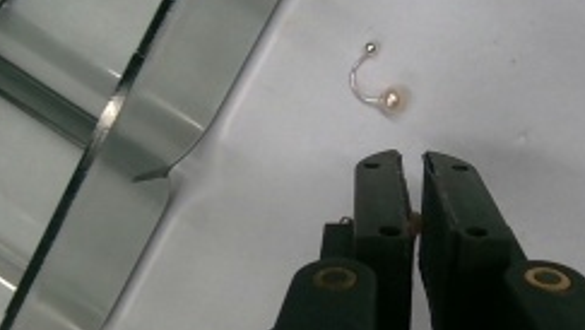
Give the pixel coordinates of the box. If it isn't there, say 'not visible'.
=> (148, 71)
